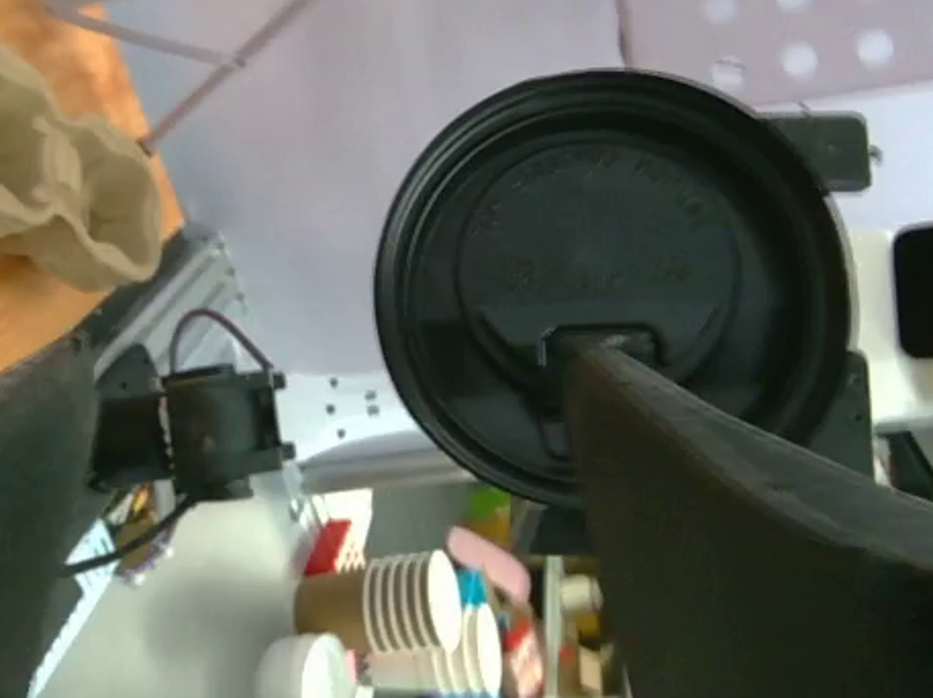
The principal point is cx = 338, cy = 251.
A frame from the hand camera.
[request] The black lid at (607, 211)'s position minus the fingertip position, in camera axes x right, y down, z forward, units of cm: what is it?
[reply] [5.9, -2.6, 3.9]
